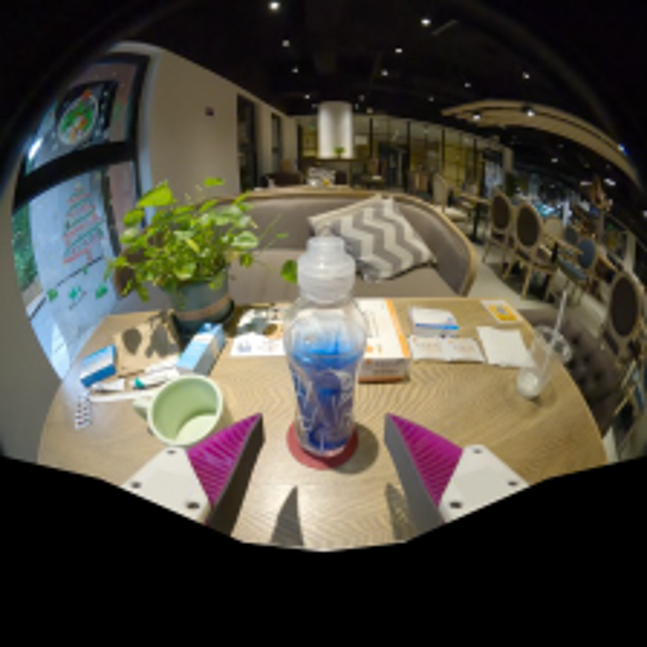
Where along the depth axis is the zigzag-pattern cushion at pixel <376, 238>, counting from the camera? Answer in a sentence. I'd say 113.4 centimeters.
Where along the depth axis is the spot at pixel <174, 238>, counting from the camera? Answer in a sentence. I'd say 34.9 centimeters.
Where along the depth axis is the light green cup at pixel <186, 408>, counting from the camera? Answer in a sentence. I'd say 28.8 centimeters.
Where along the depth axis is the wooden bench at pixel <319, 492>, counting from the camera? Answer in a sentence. I'd say 23.8 centimeters.
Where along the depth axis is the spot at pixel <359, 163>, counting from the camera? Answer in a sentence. I'd say 482.0 centimeters.
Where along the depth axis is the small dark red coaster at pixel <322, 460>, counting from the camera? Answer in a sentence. I'd say 27.2 centimeters.
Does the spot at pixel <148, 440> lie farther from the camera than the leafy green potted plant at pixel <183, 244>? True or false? false
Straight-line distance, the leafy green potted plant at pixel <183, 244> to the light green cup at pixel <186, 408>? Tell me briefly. 25.1 centimeters or so.
